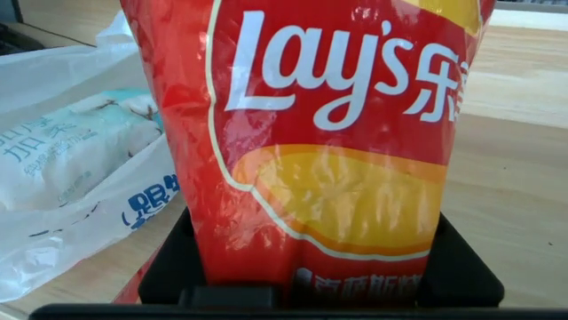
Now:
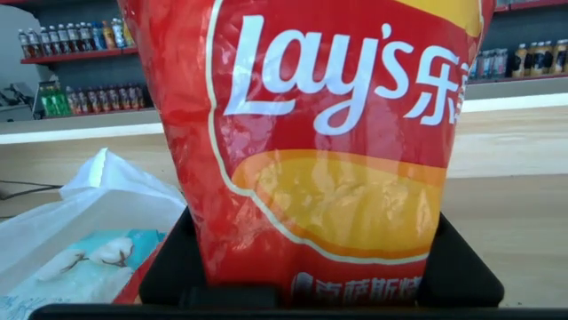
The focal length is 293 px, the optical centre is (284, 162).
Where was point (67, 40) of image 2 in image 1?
out of view
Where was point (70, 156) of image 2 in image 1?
[110, 19]
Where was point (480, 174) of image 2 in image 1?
[533, 119]
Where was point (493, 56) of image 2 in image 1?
out of view
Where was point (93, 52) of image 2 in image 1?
out of view
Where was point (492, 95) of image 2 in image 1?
out of view
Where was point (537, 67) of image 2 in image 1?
out of view
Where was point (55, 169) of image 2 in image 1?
[95, 30]
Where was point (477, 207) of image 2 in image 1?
[517, 148]
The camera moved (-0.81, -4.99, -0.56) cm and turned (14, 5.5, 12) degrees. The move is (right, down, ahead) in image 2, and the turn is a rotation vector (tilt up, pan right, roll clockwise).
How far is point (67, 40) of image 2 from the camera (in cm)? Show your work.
Match in image 1: out of view, so can't triangulate
Depth by eye ≈ 163.9 cm
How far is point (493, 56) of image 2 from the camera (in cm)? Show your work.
Match in image 1: out of view, so can't triangulate
Depth by eye ≈ 150.9 cm
